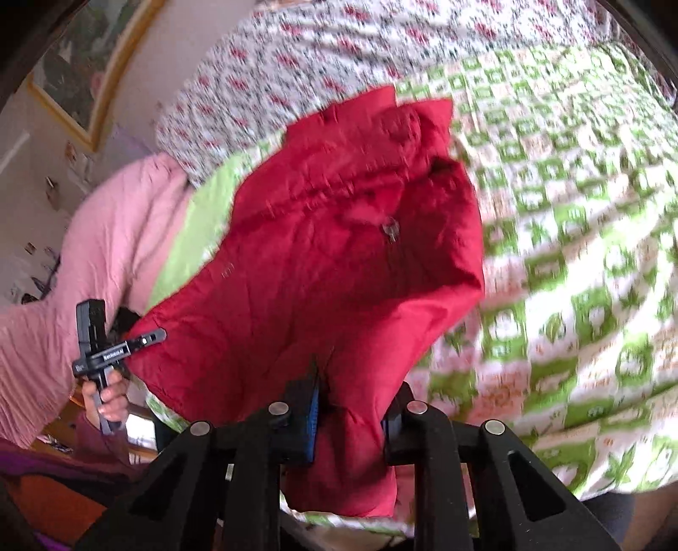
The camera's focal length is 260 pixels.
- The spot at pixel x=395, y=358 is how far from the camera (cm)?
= 10.1
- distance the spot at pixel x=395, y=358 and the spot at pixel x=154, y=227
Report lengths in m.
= 0.932
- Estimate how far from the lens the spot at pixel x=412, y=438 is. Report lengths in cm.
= 7.1
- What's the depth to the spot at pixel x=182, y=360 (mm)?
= 317
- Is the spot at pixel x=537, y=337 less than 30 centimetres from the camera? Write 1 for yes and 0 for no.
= 1
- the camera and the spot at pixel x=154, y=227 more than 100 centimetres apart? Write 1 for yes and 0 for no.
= 0
